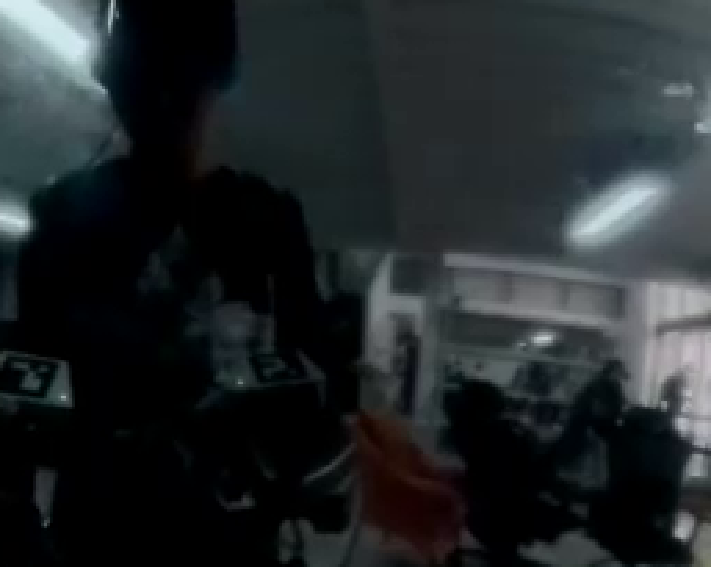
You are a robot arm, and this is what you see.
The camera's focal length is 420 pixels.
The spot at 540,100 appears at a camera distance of 23.6cm.
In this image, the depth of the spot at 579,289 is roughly 21.1cm.
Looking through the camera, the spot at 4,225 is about 17.9cm away.
